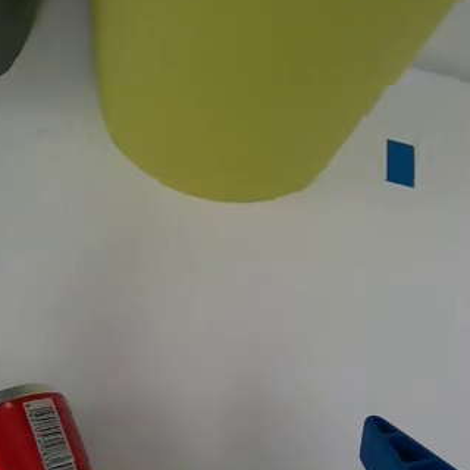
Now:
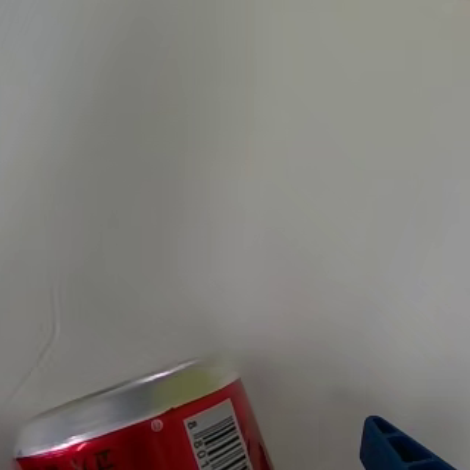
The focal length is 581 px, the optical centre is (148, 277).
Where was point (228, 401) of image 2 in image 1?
[50, 399]
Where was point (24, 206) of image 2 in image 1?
out of view
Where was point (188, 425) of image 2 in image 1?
[25, 405]
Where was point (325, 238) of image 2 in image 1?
[133, 336]
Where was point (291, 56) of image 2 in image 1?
[110, 236]
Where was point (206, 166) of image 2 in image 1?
[59, 298]
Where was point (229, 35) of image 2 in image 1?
[73, 226]
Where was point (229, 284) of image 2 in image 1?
[73, 365]
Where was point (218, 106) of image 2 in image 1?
[66, 265]
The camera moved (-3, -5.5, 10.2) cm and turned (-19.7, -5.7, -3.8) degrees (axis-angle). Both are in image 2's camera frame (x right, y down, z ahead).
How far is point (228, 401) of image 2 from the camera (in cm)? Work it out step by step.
Same point in image 1: (50, 399)
Lens distortion: small
Corrected for the turn = (50, 399) rotated by (19.7, 5.7, 3.8) degrees = (109, 192)
Disparity in y = 192 - 401 = -209 px
Pixels from centre = 192 - 277 = -85 px
Depth = (focal length * move down - pixels from centre * move ahead) / disparity = (581 * (-5.5) - (-85) * 10.2) / (-209) = (-3195.5 - (-867)) / (-209) = -2328.5 / (-209) = 11.1 cm
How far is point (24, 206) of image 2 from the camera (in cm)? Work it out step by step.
Same point in image 1: out of view, so can't triangulate
Estimated depth ~ 16.0 cm
